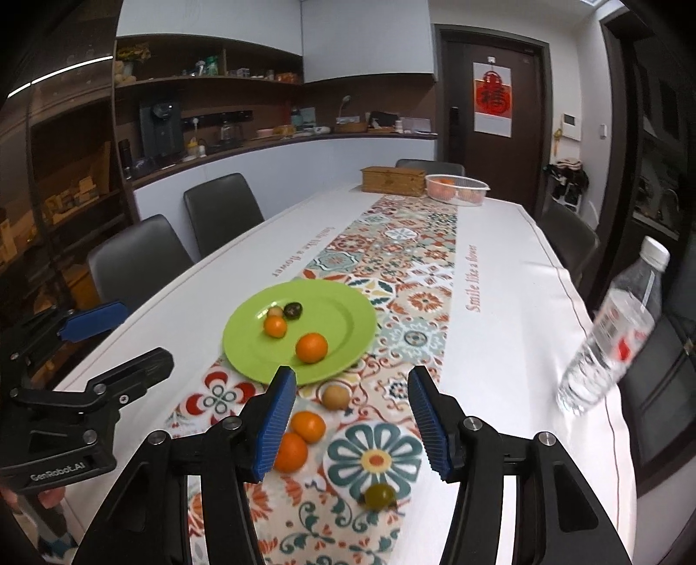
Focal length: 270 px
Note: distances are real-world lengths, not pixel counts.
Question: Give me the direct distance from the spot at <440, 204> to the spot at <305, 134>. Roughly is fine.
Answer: 63 in.

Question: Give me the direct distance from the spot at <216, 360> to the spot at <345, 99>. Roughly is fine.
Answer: 90 in.

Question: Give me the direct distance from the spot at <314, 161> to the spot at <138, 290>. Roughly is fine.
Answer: 62 in.

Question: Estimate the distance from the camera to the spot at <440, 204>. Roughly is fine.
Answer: 35 in.

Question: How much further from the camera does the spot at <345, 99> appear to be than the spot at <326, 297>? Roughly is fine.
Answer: 54 in.

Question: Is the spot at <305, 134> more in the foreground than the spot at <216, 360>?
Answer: No.

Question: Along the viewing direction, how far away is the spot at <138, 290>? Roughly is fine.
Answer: 28 in.

